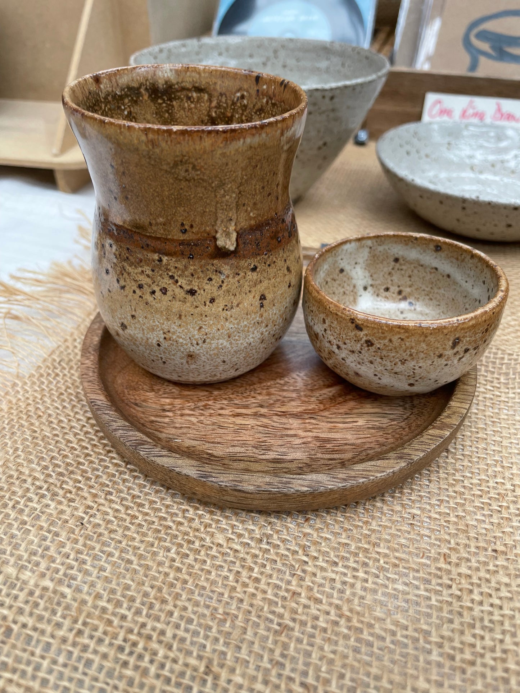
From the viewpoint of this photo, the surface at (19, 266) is 0.435 m away.
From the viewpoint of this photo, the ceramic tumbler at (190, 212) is 0.267 m away.
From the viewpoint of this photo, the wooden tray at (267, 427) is 0.295 m away.
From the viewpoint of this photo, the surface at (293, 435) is 0.291 m away.
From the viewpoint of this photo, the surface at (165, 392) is 0.310 m away.
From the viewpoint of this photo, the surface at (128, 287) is 0.283 m away.
